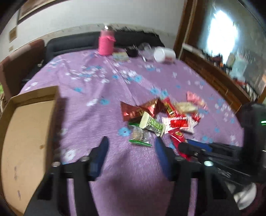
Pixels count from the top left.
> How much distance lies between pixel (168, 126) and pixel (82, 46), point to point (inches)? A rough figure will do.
57 in
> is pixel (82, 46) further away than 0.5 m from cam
Yes
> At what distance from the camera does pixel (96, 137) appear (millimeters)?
170 mm
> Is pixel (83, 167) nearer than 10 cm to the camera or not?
Yes
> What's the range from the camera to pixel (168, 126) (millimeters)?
201 mm
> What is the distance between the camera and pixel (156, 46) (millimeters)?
1299 mm
